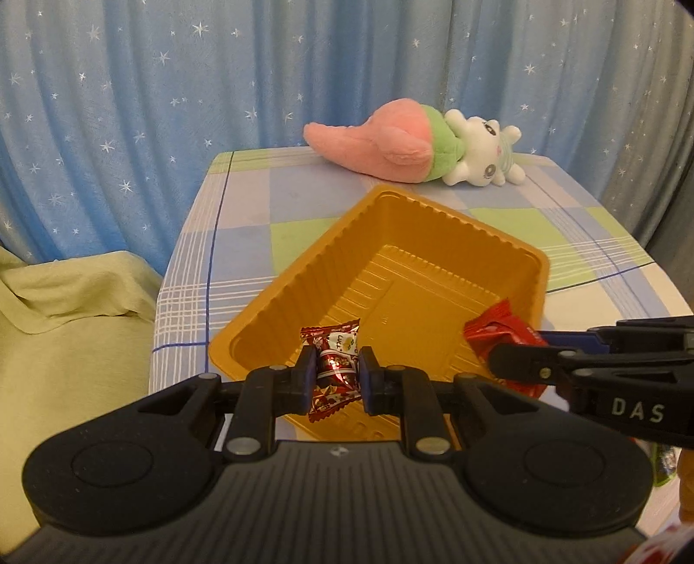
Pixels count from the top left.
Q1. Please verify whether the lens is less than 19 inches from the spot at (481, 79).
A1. No.

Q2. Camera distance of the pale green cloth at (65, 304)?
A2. About 24.8 inches.

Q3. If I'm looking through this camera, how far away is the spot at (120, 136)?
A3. About 20.9 inches.

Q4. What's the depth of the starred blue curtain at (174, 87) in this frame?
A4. About 19.9 inches.

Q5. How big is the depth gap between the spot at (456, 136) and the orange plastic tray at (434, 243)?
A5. About 4.4 inches.

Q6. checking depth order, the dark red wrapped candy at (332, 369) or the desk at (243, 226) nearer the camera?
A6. The dark red wrapped candy.

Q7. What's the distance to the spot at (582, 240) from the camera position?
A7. About 16.7 inches.

